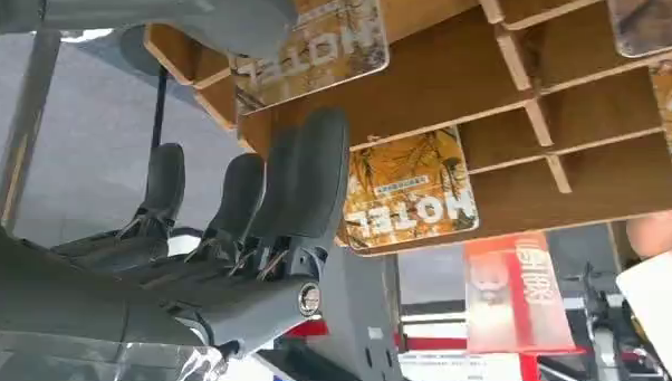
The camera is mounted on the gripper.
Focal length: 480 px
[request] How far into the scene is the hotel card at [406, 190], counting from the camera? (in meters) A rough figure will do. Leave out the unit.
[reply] 0.20
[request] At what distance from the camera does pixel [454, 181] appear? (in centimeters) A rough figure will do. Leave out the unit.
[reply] 19
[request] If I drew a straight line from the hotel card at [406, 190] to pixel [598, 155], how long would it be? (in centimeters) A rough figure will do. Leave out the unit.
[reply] 7
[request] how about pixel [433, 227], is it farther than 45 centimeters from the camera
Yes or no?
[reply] No.
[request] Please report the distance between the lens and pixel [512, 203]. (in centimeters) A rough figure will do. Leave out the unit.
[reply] 20
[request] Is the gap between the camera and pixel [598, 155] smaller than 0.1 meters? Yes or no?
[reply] No.
